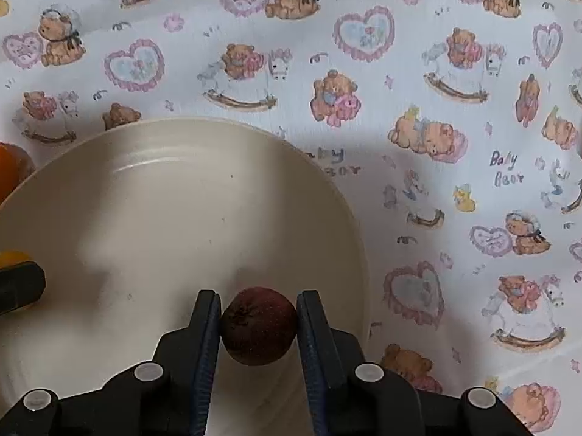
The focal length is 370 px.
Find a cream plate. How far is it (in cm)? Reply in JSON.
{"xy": [151, 213], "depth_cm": 18.4}
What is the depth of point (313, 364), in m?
0.086
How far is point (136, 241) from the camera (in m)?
0.176
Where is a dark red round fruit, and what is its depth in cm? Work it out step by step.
Position in the image: (259, 322)
Edge pixels: (234, 359), (282, 295)
Apparent span = √((282 − 234)² + (359 − 295)²) = 80 px
Actual span ≈ 2.5 cm
Distance = focal length × actual span / apparent span = 370 × 2.5 / 80 = 11.6 cm
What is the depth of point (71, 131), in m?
0.224
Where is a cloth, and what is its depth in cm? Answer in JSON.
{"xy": [448, 67], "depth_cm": 19.1}
